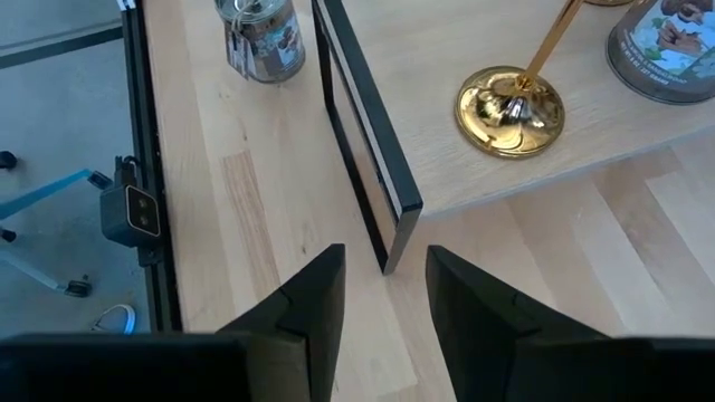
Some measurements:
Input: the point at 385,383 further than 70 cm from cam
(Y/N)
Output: N
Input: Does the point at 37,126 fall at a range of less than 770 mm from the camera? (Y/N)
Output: N
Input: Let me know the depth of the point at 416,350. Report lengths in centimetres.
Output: about 31.4 cm
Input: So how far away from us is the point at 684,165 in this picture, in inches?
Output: about 14.6 in
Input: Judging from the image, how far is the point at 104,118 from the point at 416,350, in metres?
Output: about 1.559 m
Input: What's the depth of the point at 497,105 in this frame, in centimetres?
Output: about 21.9 cm
